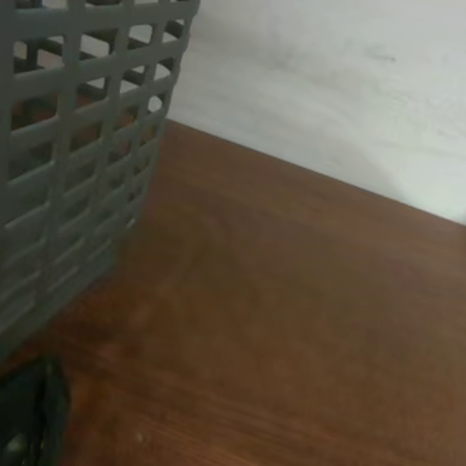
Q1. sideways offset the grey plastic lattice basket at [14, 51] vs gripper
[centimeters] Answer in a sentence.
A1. The left/right gap between the gripper fingers and the grey plastic lattice basket measures 9.9 cm to the left.

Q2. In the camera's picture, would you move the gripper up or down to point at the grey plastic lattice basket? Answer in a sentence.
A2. In the wrist camera image, pointing straight at the grey plastic lattice basket requires the gripper to move up.

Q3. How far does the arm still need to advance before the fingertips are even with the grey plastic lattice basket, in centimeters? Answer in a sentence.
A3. The approach depth from the fingertips to the grey plastic lattice basket is about 9.8 cm.

